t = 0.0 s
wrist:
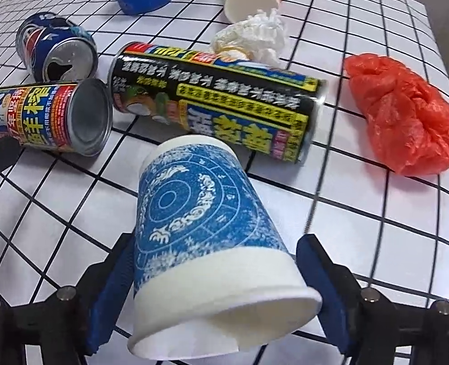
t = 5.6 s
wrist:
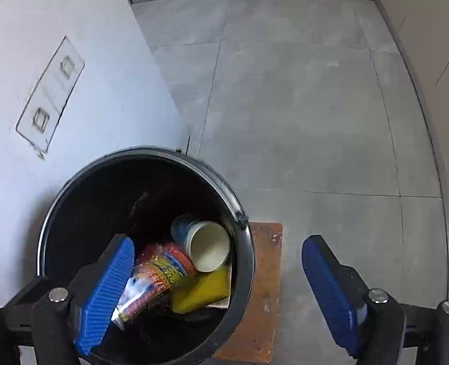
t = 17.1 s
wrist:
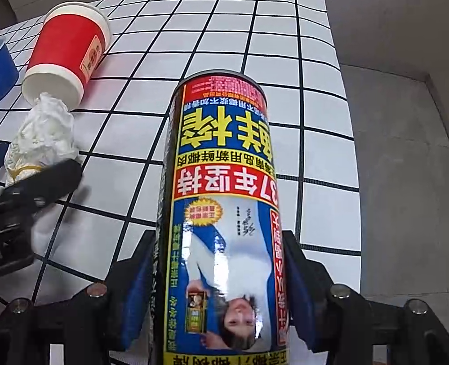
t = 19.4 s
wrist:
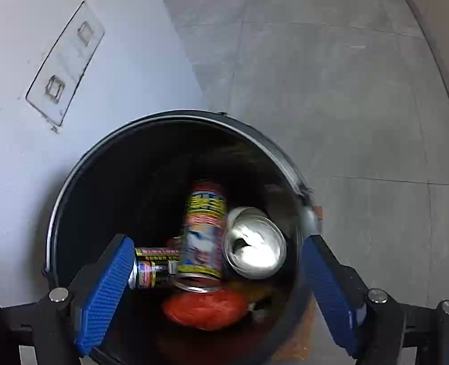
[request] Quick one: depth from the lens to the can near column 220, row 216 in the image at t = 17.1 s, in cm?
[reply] About 9.2 cm from the camera.
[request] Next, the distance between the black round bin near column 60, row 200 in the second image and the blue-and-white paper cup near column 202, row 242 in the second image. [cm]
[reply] Roughly 19.6 cm in a straight line.
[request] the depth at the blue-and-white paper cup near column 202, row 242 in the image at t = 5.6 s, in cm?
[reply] Roughly 37.6 cm from the viewpoint.
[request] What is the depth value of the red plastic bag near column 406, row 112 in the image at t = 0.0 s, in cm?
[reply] I'd estimate 14.0 cm.
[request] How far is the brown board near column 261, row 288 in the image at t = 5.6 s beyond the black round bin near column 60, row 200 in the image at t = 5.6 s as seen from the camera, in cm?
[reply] Roughly 16.1 cm.
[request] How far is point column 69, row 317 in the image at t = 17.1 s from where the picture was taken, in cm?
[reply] Depth: 6.3 cm.
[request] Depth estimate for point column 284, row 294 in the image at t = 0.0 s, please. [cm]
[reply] The depth is 6.9 cm.
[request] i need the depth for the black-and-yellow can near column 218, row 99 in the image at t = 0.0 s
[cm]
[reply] 14.3 cm, roughly.
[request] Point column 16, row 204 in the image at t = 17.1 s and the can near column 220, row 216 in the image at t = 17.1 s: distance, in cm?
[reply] ~9.4 cm
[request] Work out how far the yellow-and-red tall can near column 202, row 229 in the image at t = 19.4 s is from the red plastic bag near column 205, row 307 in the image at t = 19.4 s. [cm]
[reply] Straight line: 9.1 cm.
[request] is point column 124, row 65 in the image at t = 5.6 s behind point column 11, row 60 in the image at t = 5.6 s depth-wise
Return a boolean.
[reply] True
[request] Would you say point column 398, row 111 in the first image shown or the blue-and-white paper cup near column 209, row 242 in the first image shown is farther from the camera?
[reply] Point column 398, row 111 in the first image shown is deeper.
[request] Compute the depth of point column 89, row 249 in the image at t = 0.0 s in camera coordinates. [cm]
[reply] Its depth is about 15.4 cm.
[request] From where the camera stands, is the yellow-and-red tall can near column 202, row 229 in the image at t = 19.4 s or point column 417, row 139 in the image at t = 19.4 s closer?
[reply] That would be the yellow-and-red tall can near column 202, row 229 in the image at t = 19.4 s.
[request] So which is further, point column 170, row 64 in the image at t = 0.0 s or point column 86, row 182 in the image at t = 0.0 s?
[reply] Point column 86, row 182 in the image at t = 0.0 s.
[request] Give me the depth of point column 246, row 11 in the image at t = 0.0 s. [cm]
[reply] That's 21.8 cm.
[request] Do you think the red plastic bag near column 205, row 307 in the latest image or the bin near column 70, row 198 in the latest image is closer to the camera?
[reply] The bin, by the look of it.
